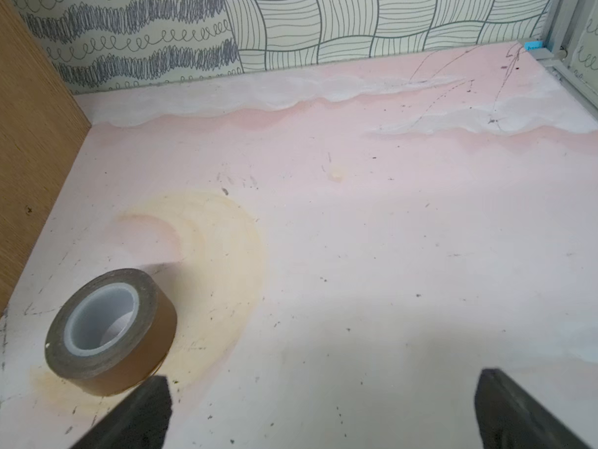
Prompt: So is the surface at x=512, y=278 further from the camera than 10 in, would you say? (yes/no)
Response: No.

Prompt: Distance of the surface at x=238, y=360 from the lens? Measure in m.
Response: About 0.185 m.

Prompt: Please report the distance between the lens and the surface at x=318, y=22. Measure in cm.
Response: About 38.3 cm.

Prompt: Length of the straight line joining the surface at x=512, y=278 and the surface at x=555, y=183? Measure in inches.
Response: About 3.5 in.

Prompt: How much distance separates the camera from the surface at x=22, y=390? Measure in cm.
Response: About 19.5 cm.

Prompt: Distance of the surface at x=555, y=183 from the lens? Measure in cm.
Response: About 22.2 cm.

